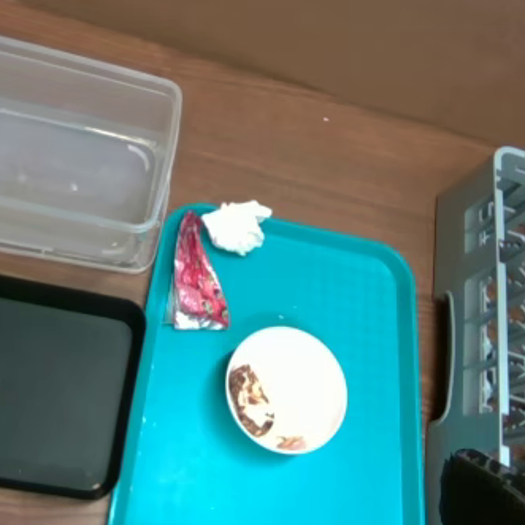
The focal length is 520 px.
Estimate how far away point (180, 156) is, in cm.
62.9
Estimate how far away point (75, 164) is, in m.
0.59
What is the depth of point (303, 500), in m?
0.50
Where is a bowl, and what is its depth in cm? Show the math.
Location: (286, 389)
Endpoints: (286, 327), (286, 454)
Span in the image = 454 − 327 = 127 px
Actual span ≈ 12.2 cm
Distance = focal length × actual span / span in the image = 520 × 12.2 / 127 = 50.0 cm
